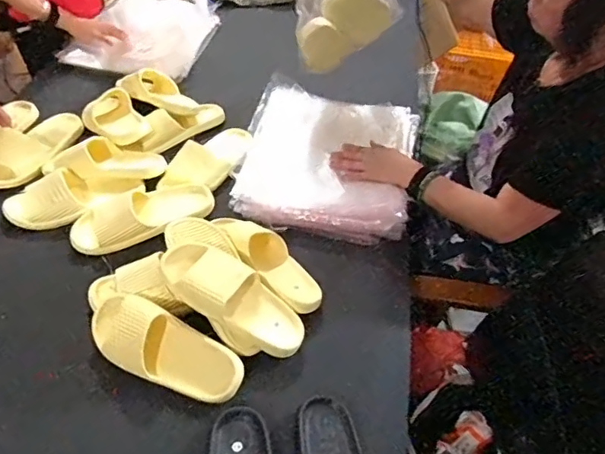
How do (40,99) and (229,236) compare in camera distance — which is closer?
(229,236)

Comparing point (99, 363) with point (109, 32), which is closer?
point (99, 363)

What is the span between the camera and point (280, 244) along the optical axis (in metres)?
0.925

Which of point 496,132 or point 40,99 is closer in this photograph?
point 496,132

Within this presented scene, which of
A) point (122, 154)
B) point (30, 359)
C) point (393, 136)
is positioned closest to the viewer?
point (30, 359)

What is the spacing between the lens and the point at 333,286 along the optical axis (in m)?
1.011

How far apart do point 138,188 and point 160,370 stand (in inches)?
16.72

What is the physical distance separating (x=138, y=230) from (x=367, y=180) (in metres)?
0.488

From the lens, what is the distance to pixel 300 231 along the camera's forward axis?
1.007 meters

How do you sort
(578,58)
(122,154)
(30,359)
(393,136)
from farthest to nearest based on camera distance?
(393,136) → (122,154) → (578,58) → (30,359)

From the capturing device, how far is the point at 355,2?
1.105m

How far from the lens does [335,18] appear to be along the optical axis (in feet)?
3.727

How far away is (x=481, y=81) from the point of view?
8.202 feet

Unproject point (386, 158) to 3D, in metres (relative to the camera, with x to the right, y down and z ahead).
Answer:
(0.188, -0.153, 1.148)

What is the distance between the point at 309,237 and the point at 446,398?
43.6 cm

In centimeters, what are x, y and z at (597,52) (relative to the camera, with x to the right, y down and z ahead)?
(50.7, -30.1, 89.0)

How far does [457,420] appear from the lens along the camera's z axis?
95.5 centimetres

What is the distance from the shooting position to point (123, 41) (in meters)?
1.409

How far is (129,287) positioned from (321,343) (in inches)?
14.03

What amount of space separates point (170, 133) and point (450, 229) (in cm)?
67.0

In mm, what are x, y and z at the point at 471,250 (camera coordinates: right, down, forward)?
(391, 54, 1196)

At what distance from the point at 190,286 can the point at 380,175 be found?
0.526 metres

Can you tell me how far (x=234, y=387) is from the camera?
29.46 inches
